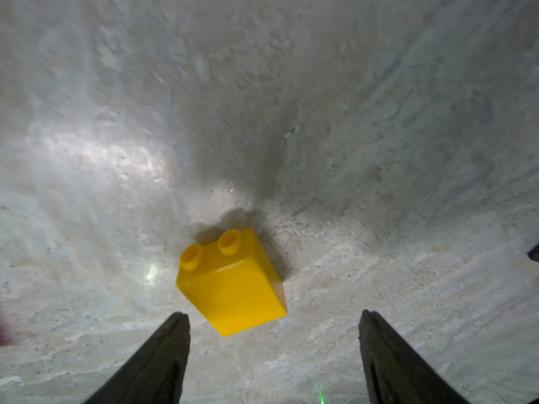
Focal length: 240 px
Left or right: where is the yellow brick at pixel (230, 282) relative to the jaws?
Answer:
left
